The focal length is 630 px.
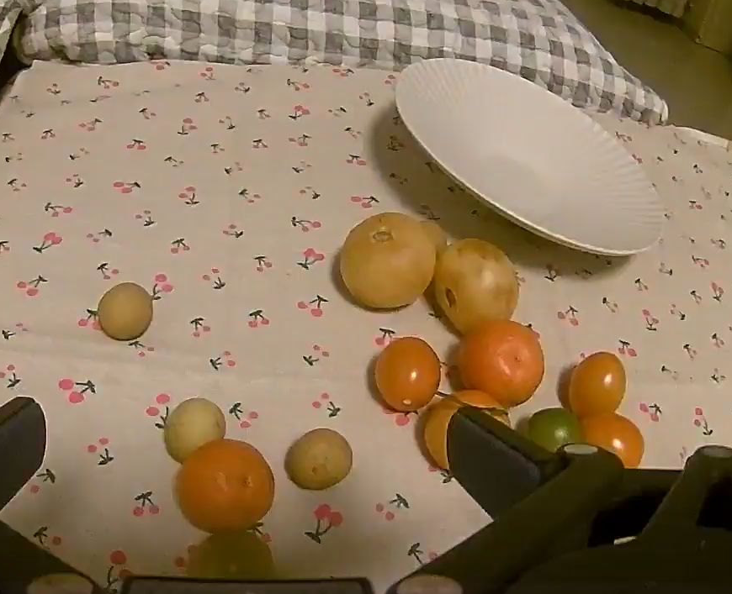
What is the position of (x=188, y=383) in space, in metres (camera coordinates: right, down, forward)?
(-0.083, 0.042, 0.287)

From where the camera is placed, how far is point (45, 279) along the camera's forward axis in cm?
31.1

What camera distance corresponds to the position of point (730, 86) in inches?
73.66

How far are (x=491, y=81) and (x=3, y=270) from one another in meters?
0.386

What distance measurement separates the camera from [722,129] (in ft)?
5.229

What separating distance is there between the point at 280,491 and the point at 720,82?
7.325 feet

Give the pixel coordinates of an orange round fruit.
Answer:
(437,423)

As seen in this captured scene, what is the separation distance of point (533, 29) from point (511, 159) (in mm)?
174

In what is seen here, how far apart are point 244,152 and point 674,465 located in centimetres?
33.9

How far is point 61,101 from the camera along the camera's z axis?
426 millimetres

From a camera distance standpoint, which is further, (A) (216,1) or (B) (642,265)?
(A) (216,1)

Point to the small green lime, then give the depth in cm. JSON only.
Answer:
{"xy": [556, 427], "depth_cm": 28.6}

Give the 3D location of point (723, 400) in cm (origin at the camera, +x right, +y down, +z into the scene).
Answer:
(23.0, 6.7, 34.9)

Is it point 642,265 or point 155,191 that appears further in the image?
point 642,265

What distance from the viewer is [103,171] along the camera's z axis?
38.1cm

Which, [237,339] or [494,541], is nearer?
[494,541]

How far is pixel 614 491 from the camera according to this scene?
90 mm

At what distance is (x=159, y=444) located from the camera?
0.261m

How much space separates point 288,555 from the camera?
0.789ft
